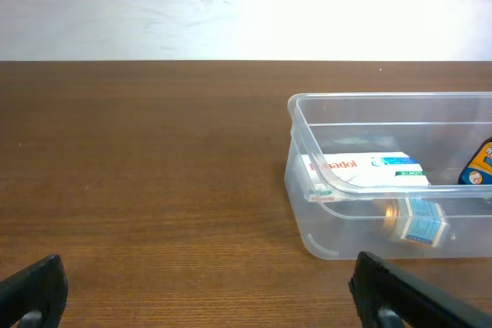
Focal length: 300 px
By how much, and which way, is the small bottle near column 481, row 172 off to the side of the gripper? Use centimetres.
26.6 cm right, more or less.

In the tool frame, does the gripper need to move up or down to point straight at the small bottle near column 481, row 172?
It's down in the gripper's frame.

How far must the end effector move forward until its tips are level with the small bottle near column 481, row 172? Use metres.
0.187 m along the approach axis.

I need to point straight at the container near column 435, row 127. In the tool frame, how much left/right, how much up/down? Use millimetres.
It's 236 mm right and 29 mm down.

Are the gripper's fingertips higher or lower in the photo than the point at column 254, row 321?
In the photo, the gripper's fingertips appear higher than the point at column 254, row 321.

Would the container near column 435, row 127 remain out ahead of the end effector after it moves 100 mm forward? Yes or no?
yes

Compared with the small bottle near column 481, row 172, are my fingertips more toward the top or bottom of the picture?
The fingertips are closer to the bottom edge than the small bottle near column 481, row 172.

